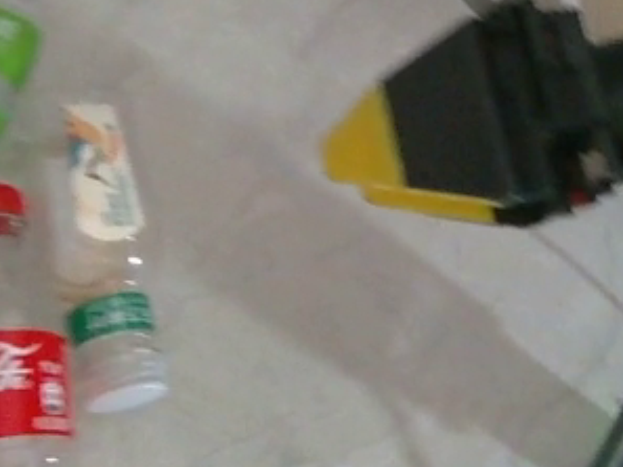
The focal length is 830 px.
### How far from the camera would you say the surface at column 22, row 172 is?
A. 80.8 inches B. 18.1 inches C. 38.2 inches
B. 18.1 inches

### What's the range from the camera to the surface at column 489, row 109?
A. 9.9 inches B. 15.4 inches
A. 9.9 inches

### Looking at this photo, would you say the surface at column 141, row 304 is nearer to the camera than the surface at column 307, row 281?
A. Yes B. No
A. Yes

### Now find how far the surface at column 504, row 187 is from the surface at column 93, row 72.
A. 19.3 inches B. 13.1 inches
B. 13.1 inches

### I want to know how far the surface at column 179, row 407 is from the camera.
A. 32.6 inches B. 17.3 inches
B. 17.3 inches

